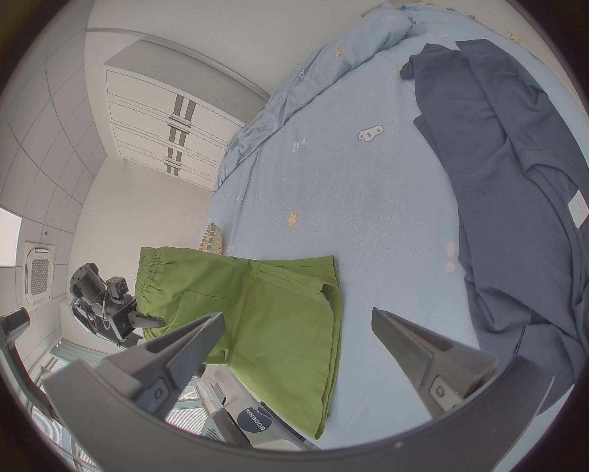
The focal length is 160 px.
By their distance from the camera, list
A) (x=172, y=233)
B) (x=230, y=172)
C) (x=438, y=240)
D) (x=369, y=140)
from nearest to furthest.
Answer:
(x=438, y=240), (x=369, y=140), (x=230, y=172), (x=172, y=233)

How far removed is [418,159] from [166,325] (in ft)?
1.527

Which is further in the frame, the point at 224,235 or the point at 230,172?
the point at 230,172

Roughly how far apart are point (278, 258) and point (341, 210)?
0.564 ft

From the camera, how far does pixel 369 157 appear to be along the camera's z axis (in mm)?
239

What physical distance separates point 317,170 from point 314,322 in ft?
0.971

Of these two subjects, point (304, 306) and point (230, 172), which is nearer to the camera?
point (304, 306)

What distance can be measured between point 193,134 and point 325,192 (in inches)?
67.24

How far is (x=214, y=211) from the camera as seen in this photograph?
42.64 inches

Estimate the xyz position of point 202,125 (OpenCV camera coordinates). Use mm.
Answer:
(-842, -1024, 1155)

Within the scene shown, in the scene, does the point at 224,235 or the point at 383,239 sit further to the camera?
the point at 224,235

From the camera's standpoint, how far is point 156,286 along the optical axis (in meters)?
0.198

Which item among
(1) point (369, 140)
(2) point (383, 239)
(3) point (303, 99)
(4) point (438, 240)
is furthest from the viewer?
(3) point (303, 99)

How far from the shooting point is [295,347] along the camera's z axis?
8.95 inches

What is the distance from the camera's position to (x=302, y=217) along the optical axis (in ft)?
1.072

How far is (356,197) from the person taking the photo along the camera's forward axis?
240 mm

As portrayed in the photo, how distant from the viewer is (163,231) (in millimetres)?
2408

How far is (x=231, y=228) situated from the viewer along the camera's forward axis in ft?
2.121

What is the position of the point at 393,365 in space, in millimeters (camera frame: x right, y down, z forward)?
(114, 148, 133)

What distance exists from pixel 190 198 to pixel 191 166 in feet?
2.636

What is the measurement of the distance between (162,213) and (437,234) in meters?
3.284

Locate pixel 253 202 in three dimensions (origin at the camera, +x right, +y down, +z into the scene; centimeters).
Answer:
(-14.0, -11.7, 54.0)

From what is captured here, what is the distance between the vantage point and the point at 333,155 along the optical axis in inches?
12.05
